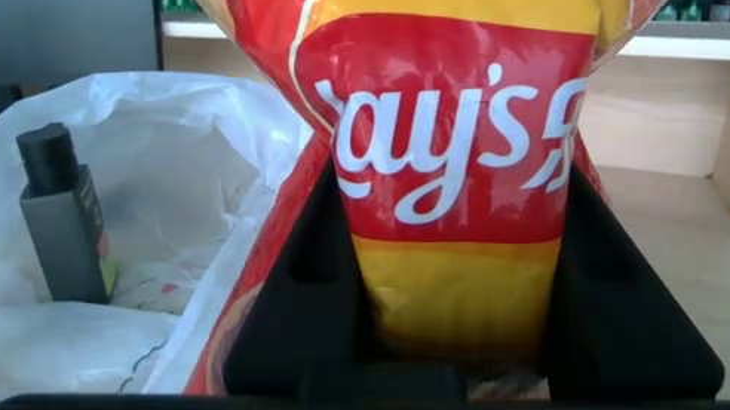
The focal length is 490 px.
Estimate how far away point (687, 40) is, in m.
0.473
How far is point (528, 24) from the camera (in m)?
0.063
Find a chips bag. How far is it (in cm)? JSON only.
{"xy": [454, 170], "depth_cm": 6.8}
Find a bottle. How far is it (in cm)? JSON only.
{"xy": [64, 222], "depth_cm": 36.2}
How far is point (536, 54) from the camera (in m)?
0.064
